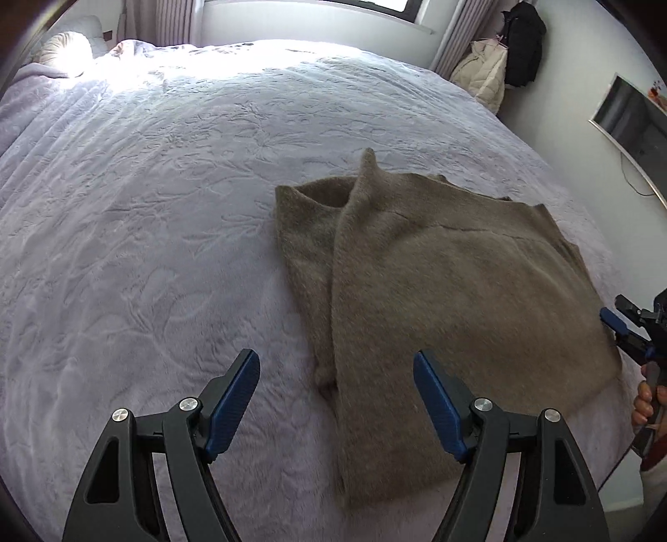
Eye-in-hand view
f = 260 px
The point at (293,480) — depth in cm? Number only.
=> 10.2
At which pixel can you see a pale lilac bedspread, and how far away, in cm?
=> (159,216), 17.6cm
Estimate how far the point at (394,327) lies from the point at (149,200) in the physical scene. Report lengths in cm. Number only.
=> 23.4
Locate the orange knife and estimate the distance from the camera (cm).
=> Not visible.
Give the pixel coordinates of a fuzzy tan-brown garment.
=> (450,300)
